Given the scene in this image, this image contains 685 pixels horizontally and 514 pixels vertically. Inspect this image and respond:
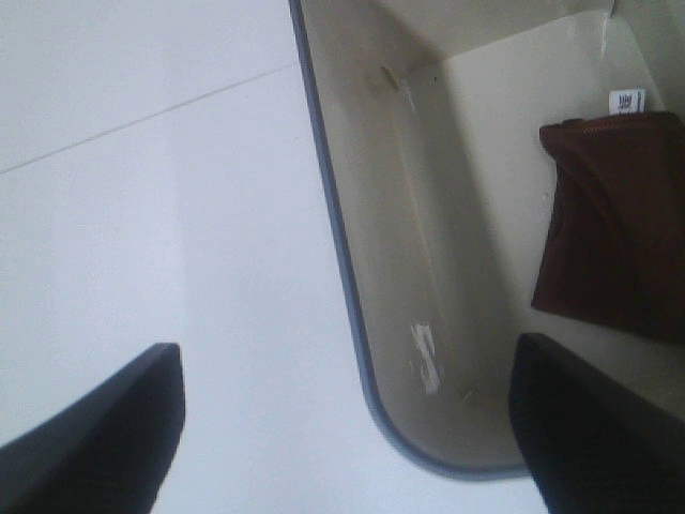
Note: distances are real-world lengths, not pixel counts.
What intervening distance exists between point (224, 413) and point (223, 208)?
0.673 feet

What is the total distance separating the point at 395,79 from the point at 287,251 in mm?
193

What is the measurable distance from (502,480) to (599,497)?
165 millimetres

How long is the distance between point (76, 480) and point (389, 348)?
0.784 feet

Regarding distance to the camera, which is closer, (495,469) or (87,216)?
(495,469)

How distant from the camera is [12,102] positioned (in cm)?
70.0

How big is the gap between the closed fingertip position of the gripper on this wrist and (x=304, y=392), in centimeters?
38.5

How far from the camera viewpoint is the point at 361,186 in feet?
1.13

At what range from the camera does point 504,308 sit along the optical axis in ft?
1.43

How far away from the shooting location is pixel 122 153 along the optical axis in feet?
2.04

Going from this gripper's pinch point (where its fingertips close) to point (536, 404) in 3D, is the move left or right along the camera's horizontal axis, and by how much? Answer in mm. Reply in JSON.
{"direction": "right", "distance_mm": 38}

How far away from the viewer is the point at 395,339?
1.060 ft

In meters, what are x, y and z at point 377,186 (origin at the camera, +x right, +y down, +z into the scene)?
(0.025, -0.038, 0.389)

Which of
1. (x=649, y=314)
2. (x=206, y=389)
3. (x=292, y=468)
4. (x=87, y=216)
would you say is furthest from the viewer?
(x=87, y=216)

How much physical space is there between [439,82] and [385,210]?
172 millimetres

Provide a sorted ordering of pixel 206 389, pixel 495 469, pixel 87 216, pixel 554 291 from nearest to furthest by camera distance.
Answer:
pixel 495 469 < pixel 554 291 < pixel 206 389 < pixel 87 216

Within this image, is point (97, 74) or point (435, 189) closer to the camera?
point (435, 189)

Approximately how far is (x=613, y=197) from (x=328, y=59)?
0.23 meters

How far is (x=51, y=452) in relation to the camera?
0.07m

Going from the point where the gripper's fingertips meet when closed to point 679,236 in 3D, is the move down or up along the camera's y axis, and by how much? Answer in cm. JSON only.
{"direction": "up", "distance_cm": 3.3}

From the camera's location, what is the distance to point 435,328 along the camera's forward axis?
44.1cm

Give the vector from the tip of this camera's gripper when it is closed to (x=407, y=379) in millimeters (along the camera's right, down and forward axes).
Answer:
(39, 54, 203)

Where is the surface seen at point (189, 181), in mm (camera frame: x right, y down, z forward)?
(-166, -62, 584)

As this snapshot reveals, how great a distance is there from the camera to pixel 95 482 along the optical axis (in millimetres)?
80

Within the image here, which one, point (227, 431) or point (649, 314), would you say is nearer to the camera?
point (649, 314)

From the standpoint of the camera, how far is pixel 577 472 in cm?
9.3

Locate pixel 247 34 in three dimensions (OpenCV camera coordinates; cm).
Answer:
(-10.7, -22.9, 60.5)
